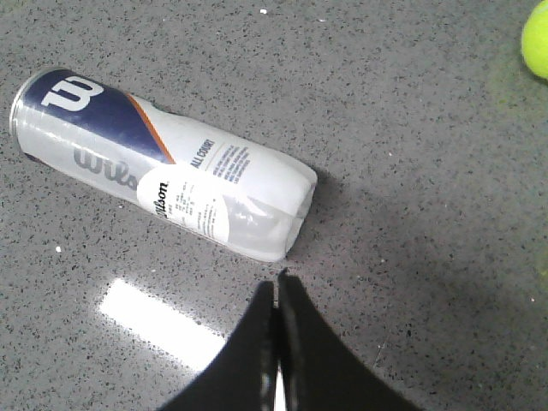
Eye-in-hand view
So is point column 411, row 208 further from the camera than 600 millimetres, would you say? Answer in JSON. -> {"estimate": false}
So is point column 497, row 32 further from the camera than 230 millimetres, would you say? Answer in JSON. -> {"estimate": true}
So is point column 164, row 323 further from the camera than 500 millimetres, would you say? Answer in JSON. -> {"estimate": false}
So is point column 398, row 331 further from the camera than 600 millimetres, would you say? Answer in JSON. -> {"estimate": false}
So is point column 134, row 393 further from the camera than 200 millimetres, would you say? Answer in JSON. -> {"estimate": true}
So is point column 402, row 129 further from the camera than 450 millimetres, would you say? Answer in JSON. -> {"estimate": false}
